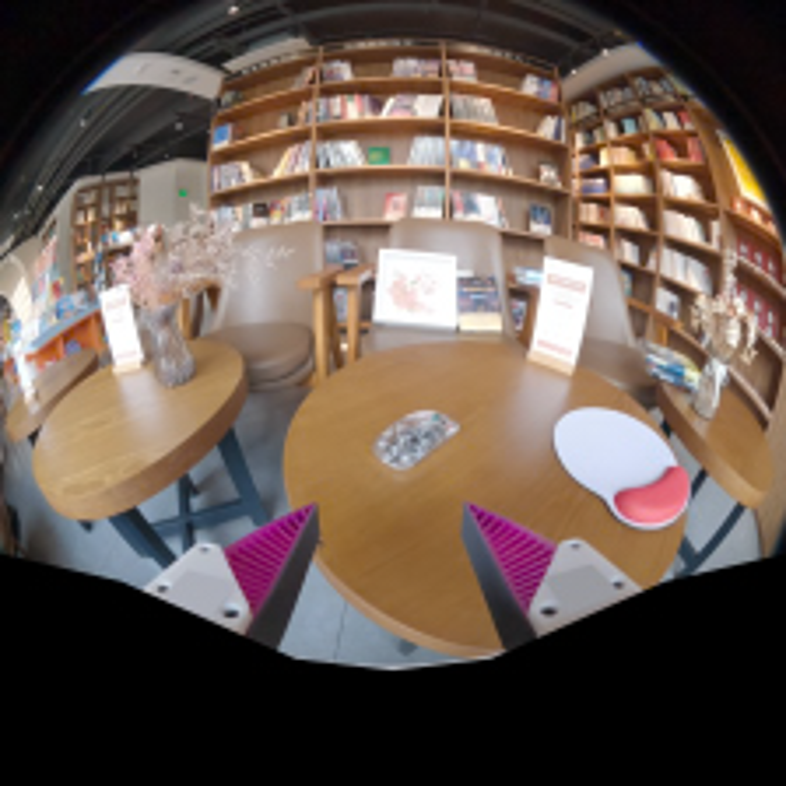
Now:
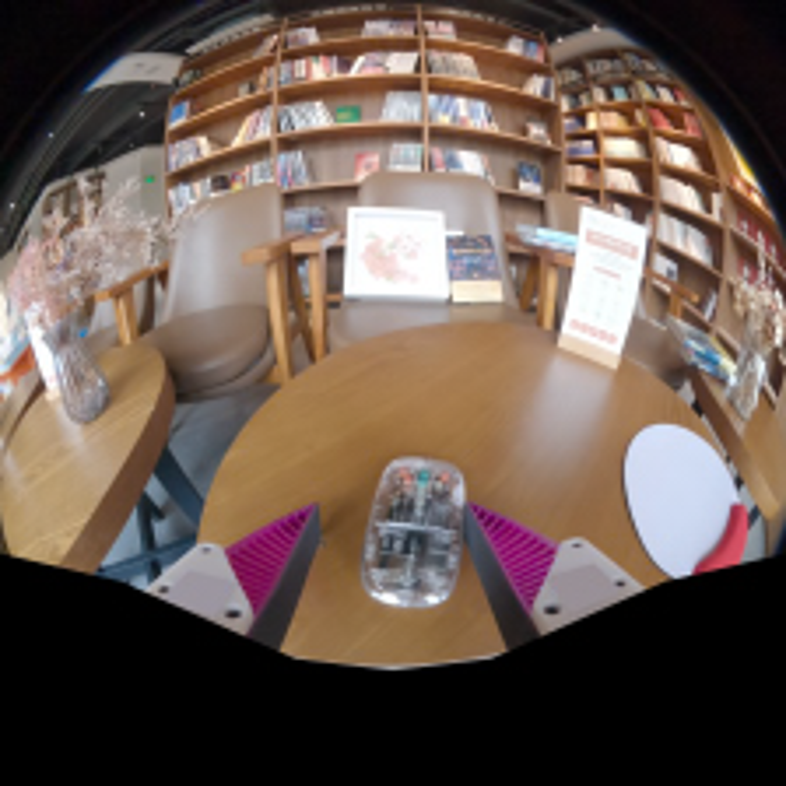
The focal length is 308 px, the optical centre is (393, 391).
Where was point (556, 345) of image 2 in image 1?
[528, 359]
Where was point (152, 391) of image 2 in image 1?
[235, 369]
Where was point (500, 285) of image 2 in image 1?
[500, 318]
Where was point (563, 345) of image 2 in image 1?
[533, 359]
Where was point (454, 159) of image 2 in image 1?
[472, 202]
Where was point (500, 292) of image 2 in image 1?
[499, 324]
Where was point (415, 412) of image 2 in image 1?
[420, 388]
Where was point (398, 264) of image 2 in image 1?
[417, 298]
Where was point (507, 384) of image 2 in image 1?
[482, 378]
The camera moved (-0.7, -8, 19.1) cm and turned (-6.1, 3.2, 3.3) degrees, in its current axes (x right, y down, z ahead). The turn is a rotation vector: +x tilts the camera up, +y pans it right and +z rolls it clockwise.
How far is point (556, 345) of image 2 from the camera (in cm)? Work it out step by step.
Match in image 1: (528, 359)
Lens distortion: too large to triangulate
Estimated depth: about 42.3 cm
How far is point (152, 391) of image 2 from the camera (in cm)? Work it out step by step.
Match in image 1: (235, 369)
Lens distortion: too large to triangulate
Estimated depth: about 32.3 cm
